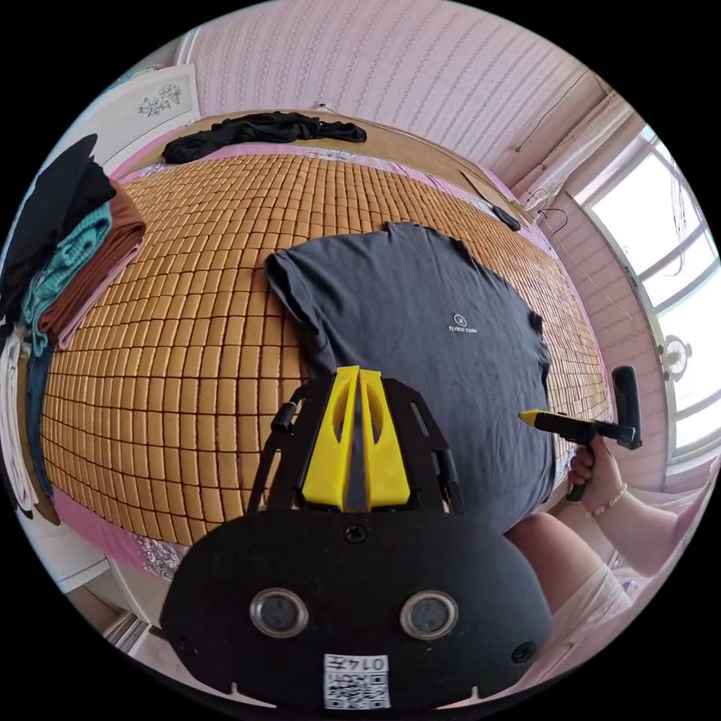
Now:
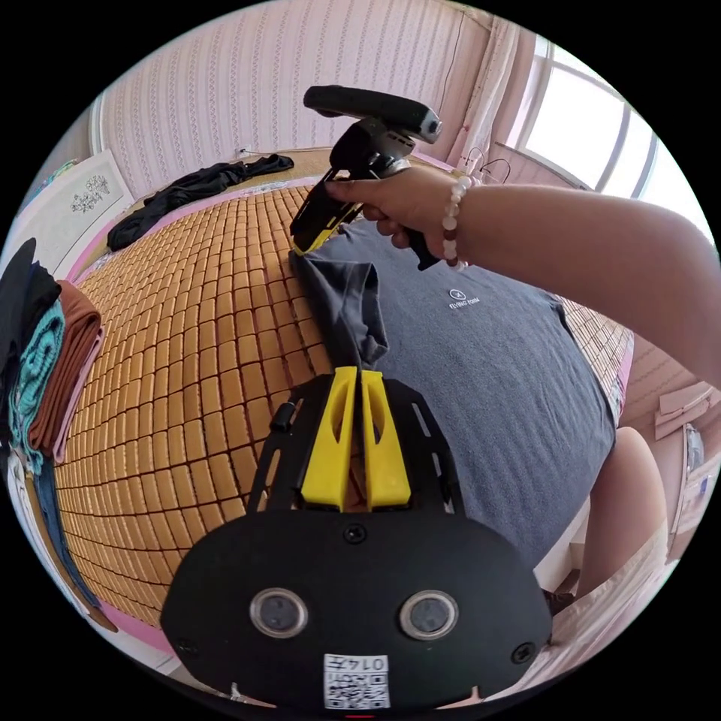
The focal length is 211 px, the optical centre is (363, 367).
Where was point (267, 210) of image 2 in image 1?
[327, 180]
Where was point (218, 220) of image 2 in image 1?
[279, 173]
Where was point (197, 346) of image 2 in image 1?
[233, 286]
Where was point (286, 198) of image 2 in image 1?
[347, 173]
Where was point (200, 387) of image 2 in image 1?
[228, 321]
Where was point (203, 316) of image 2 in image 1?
[244, 262]
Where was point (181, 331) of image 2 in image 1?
[221, 268]
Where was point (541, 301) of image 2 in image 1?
[531, 353]
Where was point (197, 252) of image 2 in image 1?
[251, 198]
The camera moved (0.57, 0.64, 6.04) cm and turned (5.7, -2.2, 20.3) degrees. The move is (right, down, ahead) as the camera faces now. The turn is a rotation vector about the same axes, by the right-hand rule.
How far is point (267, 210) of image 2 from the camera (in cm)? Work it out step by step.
In image 1: (327, 180)
Lens distortion: too large to triangulate
Depth by eye ≈ 42.5 cm
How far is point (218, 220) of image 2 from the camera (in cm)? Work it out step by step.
In image 1: (279, 173)
Lens distortion: too large to triangulate
Depth by eye ≈ 38.5 cm
